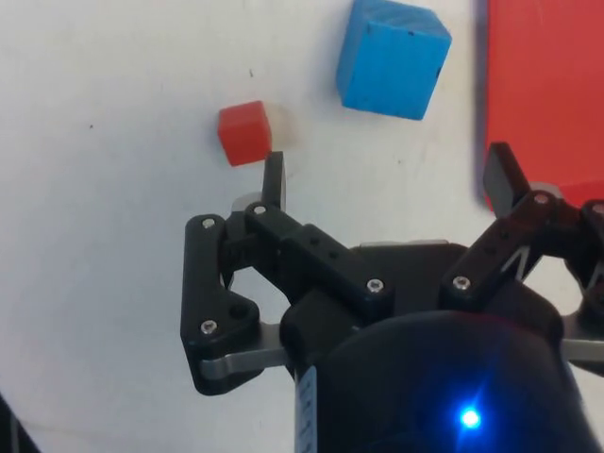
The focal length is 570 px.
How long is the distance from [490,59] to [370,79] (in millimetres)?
88

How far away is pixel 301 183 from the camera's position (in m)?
0.421

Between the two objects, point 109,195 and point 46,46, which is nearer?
point 46,46

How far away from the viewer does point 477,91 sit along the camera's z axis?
0.383 metres

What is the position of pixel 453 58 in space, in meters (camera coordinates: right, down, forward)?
(0.095, -0.114, 0.369)

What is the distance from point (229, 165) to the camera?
41.0cm

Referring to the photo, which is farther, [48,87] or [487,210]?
[487,210]

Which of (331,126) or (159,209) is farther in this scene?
(159,209)

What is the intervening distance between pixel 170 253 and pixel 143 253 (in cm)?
2.1

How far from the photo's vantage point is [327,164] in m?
0.412

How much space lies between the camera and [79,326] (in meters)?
0.501

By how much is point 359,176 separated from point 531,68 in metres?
0.132

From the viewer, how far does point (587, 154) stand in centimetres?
41.2

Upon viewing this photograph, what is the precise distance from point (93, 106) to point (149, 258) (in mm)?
130

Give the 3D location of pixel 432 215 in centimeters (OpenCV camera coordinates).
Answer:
(9.9, -1.6, 44.3)

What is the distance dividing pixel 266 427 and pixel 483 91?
401mm

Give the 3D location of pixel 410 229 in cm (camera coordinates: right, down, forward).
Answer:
(8.3, -0.5, 45.1)

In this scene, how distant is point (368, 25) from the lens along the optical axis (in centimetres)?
30.3

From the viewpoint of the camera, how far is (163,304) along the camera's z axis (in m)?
0.489

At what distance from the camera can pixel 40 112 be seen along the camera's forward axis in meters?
0.382

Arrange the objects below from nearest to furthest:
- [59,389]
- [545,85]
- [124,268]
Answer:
[545,85] < [124,268] < [59,389]

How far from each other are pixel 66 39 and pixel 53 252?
173 millimetres

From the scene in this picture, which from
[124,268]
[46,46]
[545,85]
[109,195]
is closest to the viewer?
[46,46]
